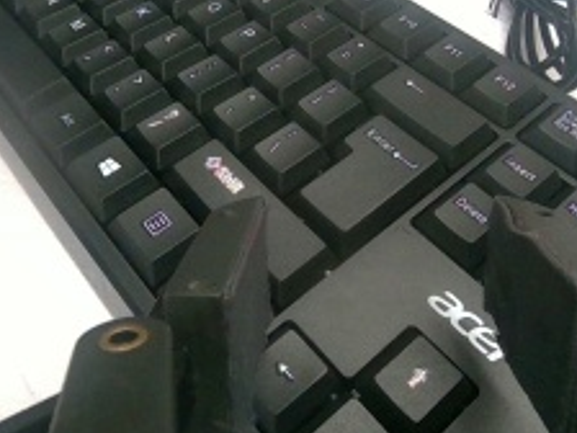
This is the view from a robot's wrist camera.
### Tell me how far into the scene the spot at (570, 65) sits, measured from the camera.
Approx. 165 mm

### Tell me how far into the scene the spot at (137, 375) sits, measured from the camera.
Approx. 64 mm

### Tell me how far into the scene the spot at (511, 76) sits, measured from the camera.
Approx. 155 mm

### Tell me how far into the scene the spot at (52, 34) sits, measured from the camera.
Approx. 183 mm

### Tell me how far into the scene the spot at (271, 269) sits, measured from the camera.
Approx. 127 mm

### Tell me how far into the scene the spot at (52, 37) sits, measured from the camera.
Approx. 182 mm

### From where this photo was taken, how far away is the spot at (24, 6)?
Approx. 194 mm

